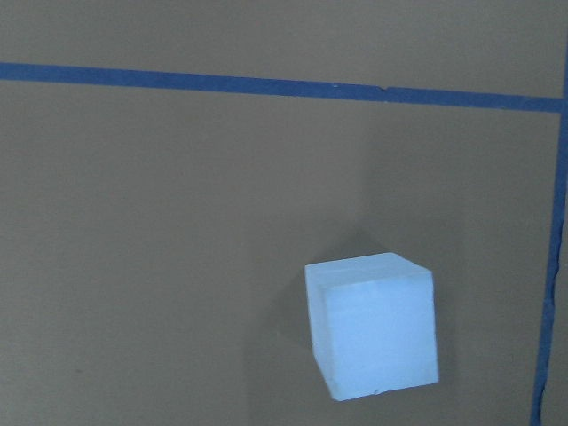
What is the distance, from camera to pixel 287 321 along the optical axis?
27.4 cm

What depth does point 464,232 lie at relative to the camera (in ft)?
0.930

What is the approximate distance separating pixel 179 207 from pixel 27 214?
0.296 feet

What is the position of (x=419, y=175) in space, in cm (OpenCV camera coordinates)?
(9.0, -2.6, 27.6)

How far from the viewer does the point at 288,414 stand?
0.279 metres

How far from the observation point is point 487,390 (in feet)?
0.970

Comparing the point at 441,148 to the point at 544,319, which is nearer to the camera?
the point at 441,148

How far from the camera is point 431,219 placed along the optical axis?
27.9 centimetres

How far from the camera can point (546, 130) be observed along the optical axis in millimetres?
285

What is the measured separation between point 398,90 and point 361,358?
0.168m

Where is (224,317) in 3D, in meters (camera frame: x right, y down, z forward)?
(-0.038, 0.067, 0.268)

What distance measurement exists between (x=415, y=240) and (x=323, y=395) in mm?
123

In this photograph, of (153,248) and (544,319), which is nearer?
(153,248)

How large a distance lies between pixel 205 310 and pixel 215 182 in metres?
0.083

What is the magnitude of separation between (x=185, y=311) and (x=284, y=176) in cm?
10.8

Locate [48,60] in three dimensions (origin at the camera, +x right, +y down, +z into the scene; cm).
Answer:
(-14.0, -9.1, 24.3)

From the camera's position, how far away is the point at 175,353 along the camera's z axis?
10.51 inches

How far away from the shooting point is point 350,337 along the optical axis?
0.214 m

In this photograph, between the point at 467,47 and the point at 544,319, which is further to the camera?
the point at 544,319

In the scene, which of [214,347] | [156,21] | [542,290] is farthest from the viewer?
[542,290]

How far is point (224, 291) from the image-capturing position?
0.267 m

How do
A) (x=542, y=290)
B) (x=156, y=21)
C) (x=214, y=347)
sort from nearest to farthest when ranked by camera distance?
(x=156, y=21)
(x=214, y=347)
(x=542, y=290)

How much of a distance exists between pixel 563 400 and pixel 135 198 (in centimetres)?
33.9
